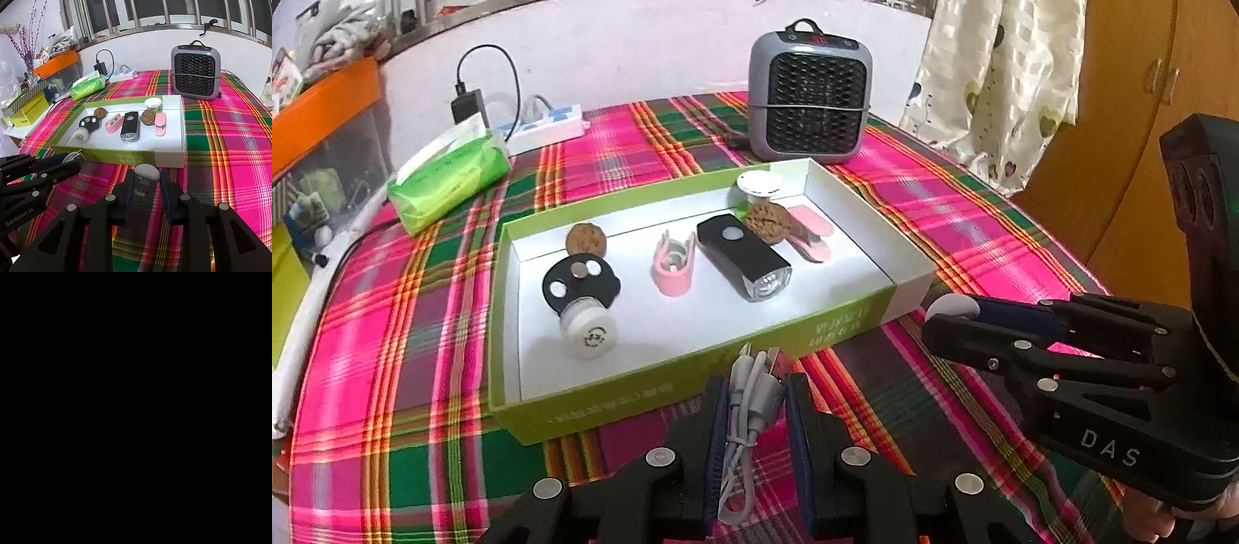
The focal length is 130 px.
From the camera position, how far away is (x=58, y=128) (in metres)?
0.327

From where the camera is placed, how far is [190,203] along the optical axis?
6.7cm

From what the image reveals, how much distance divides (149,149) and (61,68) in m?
0.612

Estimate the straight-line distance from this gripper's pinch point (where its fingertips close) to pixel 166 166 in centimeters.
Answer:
5.0

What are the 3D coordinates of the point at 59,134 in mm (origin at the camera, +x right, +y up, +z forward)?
(-161, 5, 235)

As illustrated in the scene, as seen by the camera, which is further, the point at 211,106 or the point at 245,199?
the point at 211,106

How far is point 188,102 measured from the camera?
0.277 m

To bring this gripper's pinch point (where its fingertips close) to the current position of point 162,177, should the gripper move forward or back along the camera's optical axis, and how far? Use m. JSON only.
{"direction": "back", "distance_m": 0.026}

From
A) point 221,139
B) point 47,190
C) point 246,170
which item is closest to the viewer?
point 47,190

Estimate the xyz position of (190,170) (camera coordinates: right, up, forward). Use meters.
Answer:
(0.074, -0.046, 0.160)

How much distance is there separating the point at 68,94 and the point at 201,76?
602 millimetres

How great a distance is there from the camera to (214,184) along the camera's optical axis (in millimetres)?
134

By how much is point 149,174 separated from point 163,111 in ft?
0.603

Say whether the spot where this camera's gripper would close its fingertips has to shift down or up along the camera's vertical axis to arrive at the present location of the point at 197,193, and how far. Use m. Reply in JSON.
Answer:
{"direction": "down", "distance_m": 0.029}

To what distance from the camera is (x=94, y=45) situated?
537 mm

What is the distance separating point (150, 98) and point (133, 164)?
0.140 m

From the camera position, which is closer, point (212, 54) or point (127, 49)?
point (212, 54)

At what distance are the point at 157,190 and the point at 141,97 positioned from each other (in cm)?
18.7

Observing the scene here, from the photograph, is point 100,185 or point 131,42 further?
point 131,42

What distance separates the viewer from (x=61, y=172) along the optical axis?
4.58 inches

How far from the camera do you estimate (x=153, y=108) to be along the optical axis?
0.238 meters

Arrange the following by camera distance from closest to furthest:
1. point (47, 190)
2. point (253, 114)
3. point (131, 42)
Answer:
point (47, 190)
point (253, 114)
point (131, 42)

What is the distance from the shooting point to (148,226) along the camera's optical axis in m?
0.119

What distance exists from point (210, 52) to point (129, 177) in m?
0.273

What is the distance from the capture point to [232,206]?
105 mm

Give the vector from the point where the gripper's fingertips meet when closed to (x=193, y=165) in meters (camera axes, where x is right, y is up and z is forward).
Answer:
(0.069, 0.000, 0.036)

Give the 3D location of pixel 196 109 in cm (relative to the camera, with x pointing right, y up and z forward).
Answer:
(12.9, 5.9, 25.2)
